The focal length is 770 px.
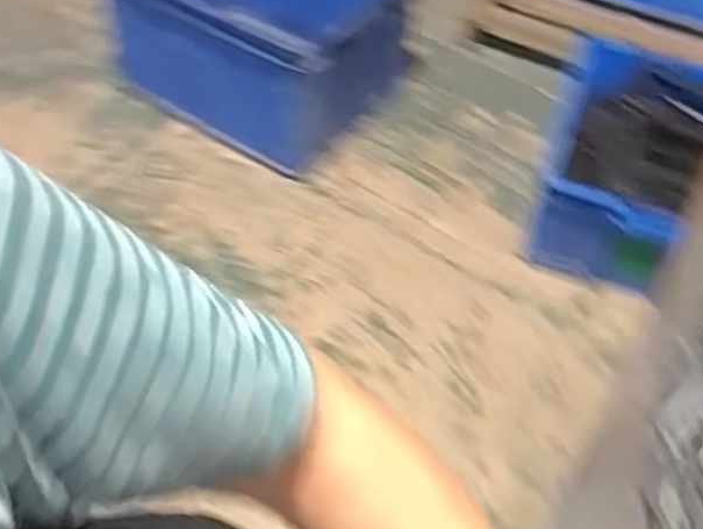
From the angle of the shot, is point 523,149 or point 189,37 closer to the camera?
point 189,37

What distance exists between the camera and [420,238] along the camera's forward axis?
161.1 centimetres

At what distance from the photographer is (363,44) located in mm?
1736

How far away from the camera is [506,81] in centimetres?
197.9

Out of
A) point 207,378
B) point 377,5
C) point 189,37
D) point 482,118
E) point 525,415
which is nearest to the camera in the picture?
point 207,378

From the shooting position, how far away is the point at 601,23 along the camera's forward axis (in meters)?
1.960

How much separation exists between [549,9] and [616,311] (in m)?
0.940

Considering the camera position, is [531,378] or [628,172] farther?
[628,172]

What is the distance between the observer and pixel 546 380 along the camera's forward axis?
1402mm

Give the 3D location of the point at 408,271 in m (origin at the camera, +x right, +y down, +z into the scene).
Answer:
(0.115, 0.010, 1.574)

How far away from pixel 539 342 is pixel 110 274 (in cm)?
128.5

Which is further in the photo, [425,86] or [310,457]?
[425,86]

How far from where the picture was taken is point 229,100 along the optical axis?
161.6 centimetres

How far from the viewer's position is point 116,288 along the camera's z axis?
0.251m

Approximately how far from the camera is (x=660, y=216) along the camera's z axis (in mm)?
1344

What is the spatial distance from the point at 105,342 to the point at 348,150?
59.92 inches

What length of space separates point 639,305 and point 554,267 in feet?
0.573

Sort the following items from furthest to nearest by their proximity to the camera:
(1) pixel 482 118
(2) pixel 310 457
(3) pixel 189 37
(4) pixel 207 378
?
(1) pixel 482 118, (3) pixel 189 37, (2) pixel 310 457, (4) pixel 207 378

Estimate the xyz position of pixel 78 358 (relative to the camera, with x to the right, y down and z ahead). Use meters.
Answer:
(-0.084, 0.028, 0.241)

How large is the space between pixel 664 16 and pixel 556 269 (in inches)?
36.57

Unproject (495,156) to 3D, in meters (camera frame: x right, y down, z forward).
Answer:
(0.329, -0.250, 1.750)

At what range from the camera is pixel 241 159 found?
1.714m

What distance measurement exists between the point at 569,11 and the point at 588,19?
0.054 m
